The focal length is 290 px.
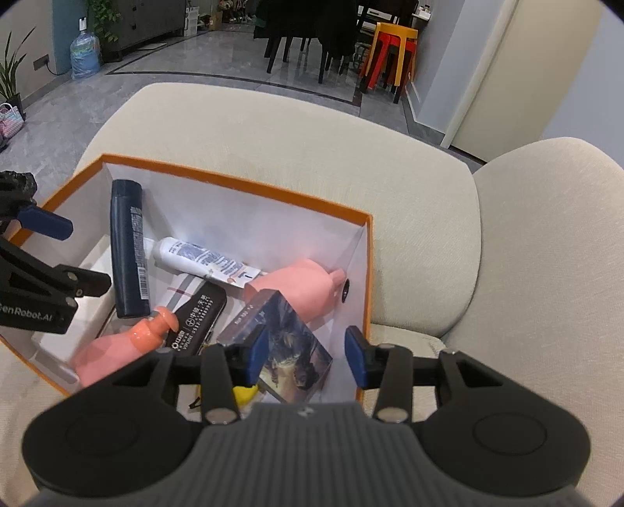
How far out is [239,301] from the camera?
277 mm

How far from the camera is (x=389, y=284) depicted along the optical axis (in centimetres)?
31.4

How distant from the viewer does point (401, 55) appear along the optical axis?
4.836 ft

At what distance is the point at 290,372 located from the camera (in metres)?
0.208

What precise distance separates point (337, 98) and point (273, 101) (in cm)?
149.4

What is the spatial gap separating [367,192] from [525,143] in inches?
68.45

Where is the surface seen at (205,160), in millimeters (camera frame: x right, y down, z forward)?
(-124, -123, 318)

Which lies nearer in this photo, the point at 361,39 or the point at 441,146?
the point at 441,146

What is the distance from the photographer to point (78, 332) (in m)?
0.187

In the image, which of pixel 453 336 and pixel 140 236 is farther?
pixel 453 336

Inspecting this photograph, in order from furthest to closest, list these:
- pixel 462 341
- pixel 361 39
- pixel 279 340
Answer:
pixel 361 39, pixel 462 341, pixel 279 340

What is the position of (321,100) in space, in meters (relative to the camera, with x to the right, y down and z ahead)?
(0.066, -0.974, 1.547)

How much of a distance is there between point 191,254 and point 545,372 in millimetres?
352

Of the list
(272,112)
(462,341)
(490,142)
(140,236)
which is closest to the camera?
(140,236)

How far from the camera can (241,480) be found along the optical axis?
38 mm

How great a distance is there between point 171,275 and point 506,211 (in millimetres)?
409

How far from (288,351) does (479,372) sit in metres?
0.155

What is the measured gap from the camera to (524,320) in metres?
0.229

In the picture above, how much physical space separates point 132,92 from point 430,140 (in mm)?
1827

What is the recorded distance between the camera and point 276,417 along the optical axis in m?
0.056

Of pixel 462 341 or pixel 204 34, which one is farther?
pixel 204 34

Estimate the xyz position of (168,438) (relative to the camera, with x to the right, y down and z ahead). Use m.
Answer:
(-0.028, 0.035, 0.045)

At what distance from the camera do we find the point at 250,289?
0.248 m
